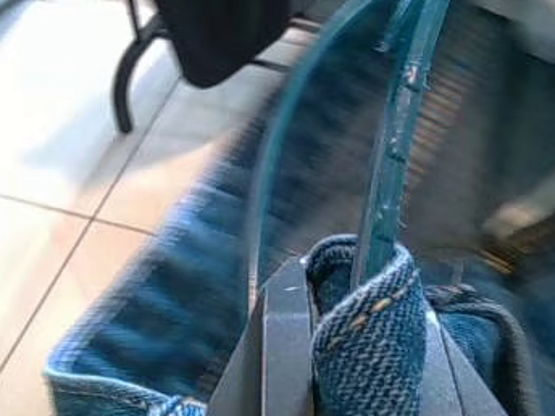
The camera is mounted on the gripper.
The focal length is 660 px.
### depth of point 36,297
That's 38.7 inches.

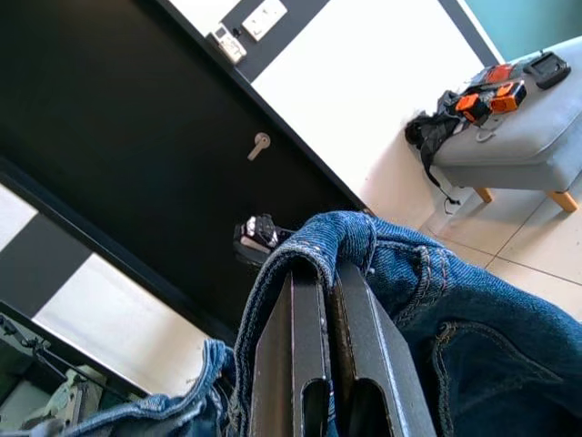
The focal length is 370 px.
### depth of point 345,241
That's 4.2 inches.

